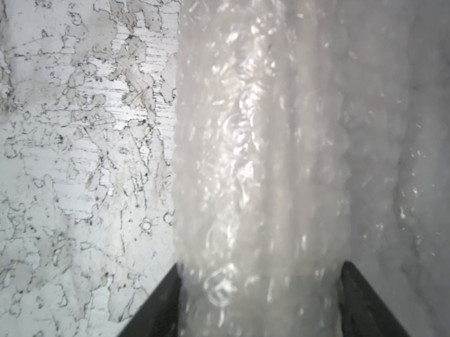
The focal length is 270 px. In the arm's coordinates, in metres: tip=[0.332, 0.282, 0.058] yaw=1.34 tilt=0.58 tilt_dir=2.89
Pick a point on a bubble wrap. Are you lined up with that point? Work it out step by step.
Bubble wrap: pixel (262, 228)
Spot straight below the gripper: (266, 281)
Gap right in the picture ≈ -0.002 m
Gap up in the picture ≈ 0.022 m
Picture right, in the arm's axes = (cos(yaw), sin(yaw)) = (cos(1.34), sin(1.34)) = (0.229, 0.973)
Picture up, in the arm's axes = (-sin(yaw), cos(yaw)) = (-0.973, 0.229)
Move = gap right × picture right + gap up × picture up = -0.002 × (0.229, 0.973) + 0.022 × (-0.973, 0.229) = (-0.022, 0.003) m
Target = tip + move = (0.332, 0.282) + (-0.022, 0.003) = (0.310, 0.285) m
Distance to move = √((-0.022)² + 0.003²) = 0.022 m
Lined up (within 0.02 m)? 0.022 ≥ 0.02, so no
